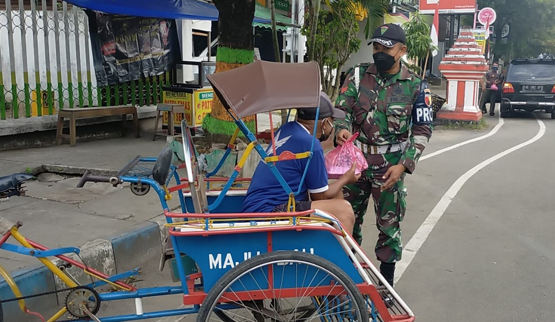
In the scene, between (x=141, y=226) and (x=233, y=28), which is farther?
(x=233, y=28)

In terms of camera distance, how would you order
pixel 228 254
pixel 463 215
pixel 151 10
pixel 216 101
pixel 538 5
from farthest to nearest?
pixel 538 5, pixel 151 10, pixel 216 101, pixel 463 215, pixel 228 254

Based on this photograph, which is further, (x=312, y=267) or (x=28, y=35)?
(x=28, y=35)

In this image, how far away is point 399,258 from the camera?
12.7 ft

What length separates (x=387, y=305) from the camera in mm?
3017

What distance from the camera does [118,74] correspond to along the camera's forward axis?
31.8 ft

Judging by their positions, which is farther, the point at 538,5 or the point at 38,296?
the point at 538,5

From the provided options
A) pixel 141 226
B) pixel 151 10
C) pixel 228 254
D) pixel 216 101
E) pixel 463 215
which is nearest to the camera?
pixel 228 254

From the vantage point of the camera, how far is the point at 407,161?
3647 millimetres

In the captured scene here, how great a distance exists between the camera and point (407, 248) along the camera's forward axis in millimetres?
5119

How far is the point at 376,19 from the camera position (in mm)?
12060

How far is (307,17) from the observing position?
1368 centimetres

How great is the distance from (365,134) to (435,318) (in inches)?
52.7

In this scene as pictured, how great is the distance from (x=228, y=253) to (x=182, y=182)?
2.84ft

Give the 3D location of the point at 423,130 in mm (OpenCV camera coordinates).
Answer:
(985, -209, 3787)

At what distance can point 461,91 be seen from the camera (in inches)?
588

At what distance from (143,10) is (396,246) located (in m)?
6.70

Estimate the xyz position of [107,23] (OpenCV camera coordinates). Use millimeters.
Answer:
(-2780, -2261, 9503)

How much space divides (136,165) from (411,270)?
244 cm

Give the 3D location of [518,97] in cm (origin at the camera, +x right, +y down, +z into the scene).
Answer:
(726, -193, 1676)

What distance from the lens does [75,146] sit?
8.62m

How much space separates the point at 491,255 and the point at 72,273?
349cm

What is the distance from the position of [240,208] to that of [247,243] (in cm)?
79
